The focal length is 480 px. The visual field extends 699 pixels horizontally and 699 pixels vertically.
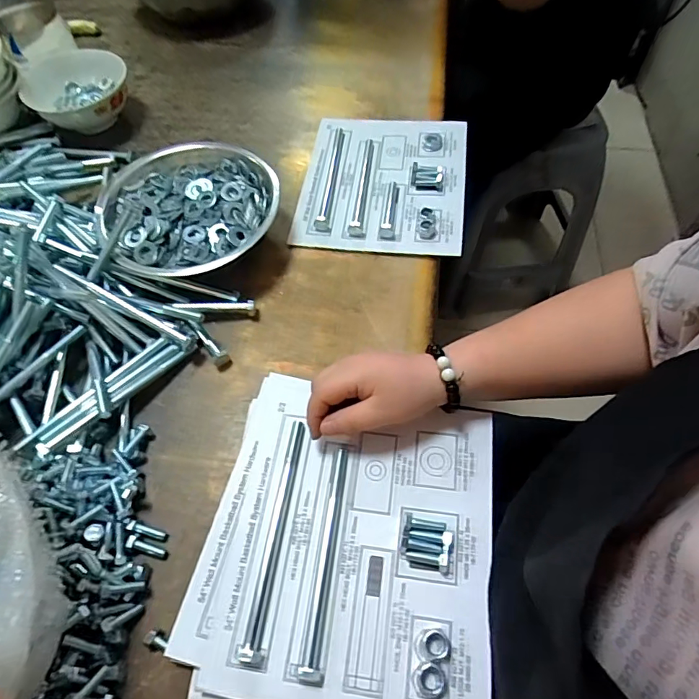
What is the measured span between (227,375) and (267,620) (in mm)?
213

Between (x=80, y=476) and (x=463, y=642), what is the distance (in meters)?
0.314

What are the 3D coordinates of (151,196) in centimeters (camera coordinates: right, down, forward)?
(-21.0, -16.1, 50.9)

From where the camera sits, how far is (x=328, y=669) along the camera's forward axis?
0.319 meters

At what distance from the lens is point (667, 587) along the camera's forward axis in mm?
184

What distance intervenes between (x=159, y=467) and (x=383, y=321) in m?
0.246

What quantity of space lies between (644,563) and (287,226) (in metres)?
0.473

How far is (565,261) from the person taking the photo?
121.9 centimetres

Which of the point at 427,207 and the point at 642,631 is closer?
the point at 642,631

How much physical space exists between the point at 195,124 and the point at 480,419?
54.2 centimetres

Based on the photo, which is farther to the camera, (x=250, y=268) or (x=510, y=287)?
(x=510, y=287)

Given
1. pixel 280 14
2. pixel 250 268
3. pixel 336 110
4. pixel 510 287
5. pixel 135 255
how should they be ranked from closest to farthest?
pixel 135 255, pixel 250 268, pixel 336 110, pixel 280 14, pixel 510 287

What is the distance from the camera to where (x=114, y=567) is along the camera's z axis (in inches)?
14.30

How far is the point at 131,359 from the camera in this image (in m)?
0.450

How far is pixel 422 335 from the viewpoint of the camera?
1.542 feet

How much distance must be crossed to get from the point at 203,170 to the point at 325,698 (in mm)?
514

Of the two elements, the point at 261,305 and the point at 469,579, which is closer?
the point at 469,579

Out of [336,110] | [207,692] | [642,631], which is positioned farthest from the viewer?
[336,110]

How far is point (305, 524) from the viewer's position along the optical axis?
36.7 centimetres

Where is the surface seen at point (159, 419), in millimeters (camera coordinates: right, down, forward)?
(-173, 63, 438)

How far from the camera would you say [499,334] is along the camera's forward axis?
1.235 ft

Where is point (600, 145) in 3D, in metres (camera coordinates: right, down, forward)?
(0.536, -0.436, 1.028)

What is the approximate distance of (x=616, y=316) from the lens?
1.140 feet
